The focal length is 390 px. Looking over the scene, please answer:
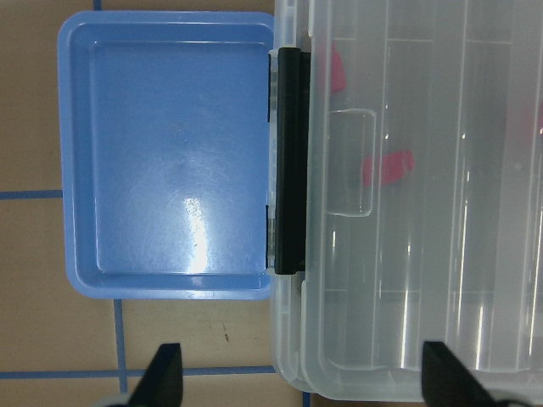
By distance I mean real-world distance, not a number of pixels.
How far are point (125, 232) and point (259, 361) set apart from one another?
23.6 cm

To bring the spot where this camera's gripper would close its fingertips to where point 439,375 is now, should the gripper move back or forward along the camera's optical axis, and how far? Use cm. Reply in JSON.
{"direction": "back", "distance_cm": 3.0}

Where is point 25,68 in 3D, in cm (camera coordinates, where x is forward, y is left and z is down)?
(47.5, 30.4, -16.4)

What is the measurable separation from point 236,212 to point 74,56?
26.2 cm

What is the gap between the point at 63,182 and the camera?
1.509 ft

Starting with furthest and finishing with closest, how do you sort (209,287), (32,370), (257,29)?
(32,370), (209,287), (257,29)

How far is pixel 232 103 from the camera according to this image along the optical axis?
1.561 ft

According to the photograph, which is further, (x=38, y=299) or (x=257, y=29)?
(x=38, y=299)

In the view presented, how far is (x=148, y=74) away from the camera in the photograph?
0.47m

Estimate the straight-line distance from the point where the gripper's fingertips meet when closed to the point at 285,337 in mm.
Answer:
173

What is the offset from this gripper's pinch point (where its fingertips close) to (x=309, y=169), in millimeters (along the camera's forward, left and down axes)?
(154, -16, -86)

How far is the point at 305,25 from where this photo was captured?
308 mm

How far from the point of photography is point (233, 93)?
475 millimetres

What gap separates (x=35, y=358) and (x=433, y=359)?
1.784ft

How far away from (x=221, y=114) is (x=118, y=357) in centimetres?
33.8

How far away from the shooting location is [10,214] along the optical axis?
491mm

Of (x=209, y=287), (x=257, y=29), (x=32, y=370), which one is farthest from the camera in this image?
(x=32, y=370)

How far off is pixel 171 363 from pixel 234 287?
1.154 feet

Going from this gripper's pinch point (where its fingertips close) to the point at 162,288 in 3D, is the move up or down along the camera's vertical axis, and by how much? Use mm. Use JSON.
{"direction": "down", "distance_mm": 46}

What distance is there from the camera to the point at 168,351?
136mm

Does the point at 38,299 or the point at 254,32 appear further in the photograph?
the point at 38,299

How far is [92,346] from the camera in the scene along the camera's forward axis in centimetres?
50.5

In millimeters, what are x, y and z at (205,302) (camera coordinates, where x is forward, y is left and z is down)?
(499, 88, 126)

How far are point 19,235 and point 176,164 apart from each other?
220 mm

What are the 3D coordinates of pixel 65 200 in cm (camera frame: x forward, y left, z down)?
(46.2, 24.6, -0.3)

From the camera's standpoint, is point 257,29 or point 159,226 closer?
point 257,29

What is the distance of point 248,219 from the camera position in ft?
1.60
